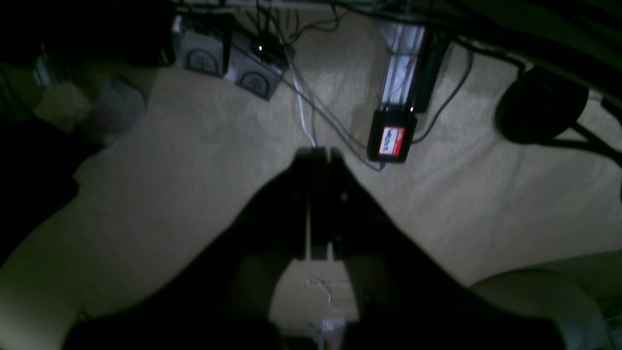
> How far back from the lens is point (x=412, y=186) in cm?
30
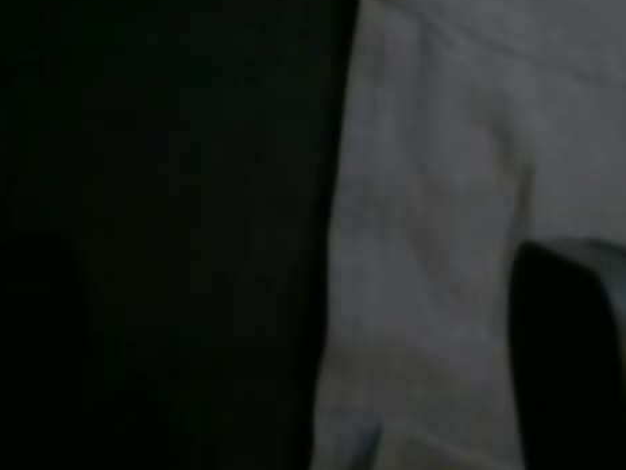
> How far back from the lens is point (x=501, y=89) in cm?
25
